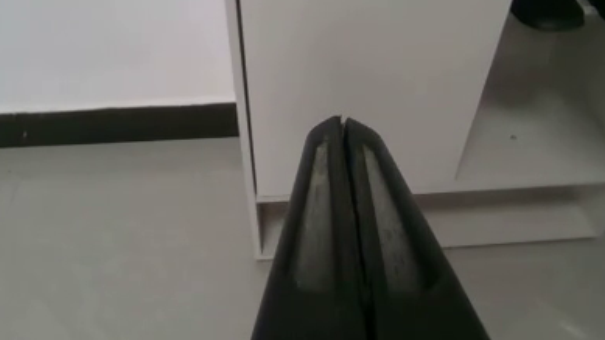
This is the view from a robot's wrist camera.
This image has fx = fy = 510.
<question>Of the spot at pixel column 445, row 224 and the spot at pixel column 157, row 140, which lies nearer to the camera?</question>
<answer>the spot at pixel column 445, row 224</answer>
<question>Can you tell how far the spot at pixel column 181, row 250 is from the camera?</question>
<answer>about 69.0cm</answer>
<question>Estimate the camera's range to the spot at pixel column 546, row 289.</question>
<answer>about 65.6cm</answer>
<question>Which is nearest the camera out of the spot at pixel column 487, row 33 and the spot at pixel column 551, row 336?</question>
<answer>the spot at pixel column 487, row 33</answer>
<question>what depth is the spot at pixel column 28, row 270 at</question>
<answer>about 67.2cm</answer>
